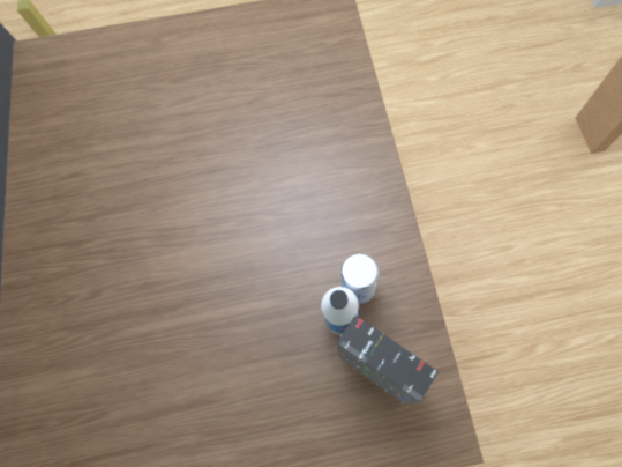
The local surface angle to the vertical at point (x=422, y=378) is 90 degrees.
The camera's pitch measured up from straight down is 21 degrees.
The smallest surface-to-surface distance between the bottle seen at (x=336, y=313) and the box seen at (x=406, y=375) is 0.5 inches.
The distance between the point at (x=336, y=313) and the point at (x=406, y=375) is 6.5 inches.
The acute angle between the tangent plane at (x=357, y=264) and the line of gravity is 90 degrees.
